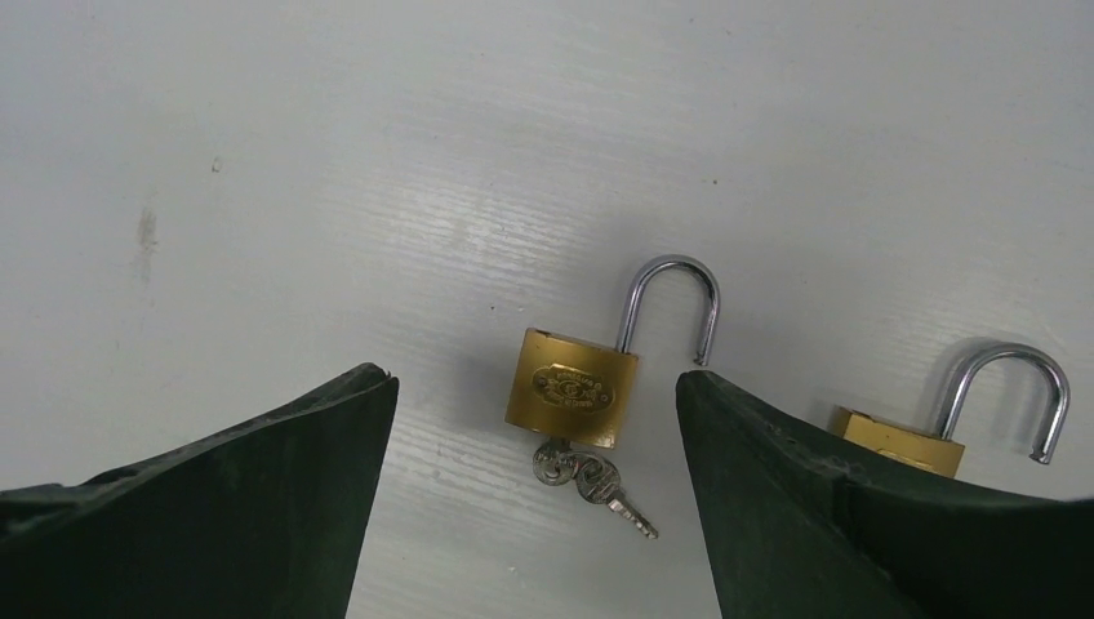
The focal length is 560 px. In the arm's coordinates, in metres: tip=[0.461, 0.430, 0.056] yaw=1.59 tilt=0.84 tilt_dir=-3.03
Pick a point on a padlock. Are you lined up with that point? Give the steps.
Padlock: pixel (576, 374)
Going straight down, the gripper lands at: (543, 361)
Error right in the image ~ 0.010 m
Error up in the image ~ -0.004 m
Image right, in the arm's axes = (cos(yaw), sin(yaw)) = (cos(1.59), sin(1.59)) = (-0.019, 1.000)
Image up, in the arm's axes = (-sin(yaw), cos(yaw)) = (-1.000, -0.019)
Move = error right * image right + error up * image up = 0.010 * (-0.019, 1.000) + (-0.004) * (-1.000, -0.019) = (0.004, 0.010) m
Goal = tip + move = (0.461, 0.430) + (0.004, 0.010) = (0.465, 0.440) m
Distance to move = sqrt(0.004**2 + 0.010**2) = 0.011 m
Lined up (within 0.02 m)? 0.011 < 0.02, so yes
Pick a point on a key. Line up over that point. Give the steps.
Key: pixel (597, 477)
Going straight down, the gripper lands at: (543, 361)
Error right in the image ~ 0.017 m
Error up in the image ~ -0.040 m
Image right, in the arm's axes = (cos(yaw), sin(yaw)) = (cos(1.59), sin(1.59)) = (-0.019, 1.000)
Image up, in the arm's axes = (-sin(yaw), cos(yaw)) = (-1.000, -0.019)
Move = error right * image right + error up * image up = 0.017 * (-0.019, 1.000) + (-0.040) * (-1.000, -0.019) = (0.040, 0.018) m
Goal = tip + move = (0.461, 0.430) + (0.040, 0.018) = (0.501, 0.448) m
Distance to move = sqrt(0.040**2 + 0.018**2) = 0.044 m
Already lined up (within 0.02 m)? 0.044 >= 0.02, so no
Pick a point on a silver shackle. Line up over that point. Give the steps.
Silver shackle: pixel (996, 351)
Going straight down, the gripper lands at: (543, 361)
Error right in the image ~ 0.139 m
Error up in the image ~ 0.004 m
Image right, in the arm's axes = (cos(yaw), sin(yaw)) = (cos(1.59), sin(1.59)) = (-0.019, 1.000)
Image up, in the arm's axes = (-sin(yaw), cos(yaw)) = (-1.000, -0.019)
Move = error right * image right + error up * image up = 0.139 * (-0.019, 1.000) + 0.004 * (-1.000, -0.019) = (-0.007, 0.139) m
Goal = tip + move = (0.461, 0.430) + (-0.007, 0.139) = (0.454, 0.569) m
Distance to move = sqrt((-0.007)**2 + 0.139**2) = 0.139 m
Already lined up (within 0.02 m)? 0.139 >= 0.02, so no
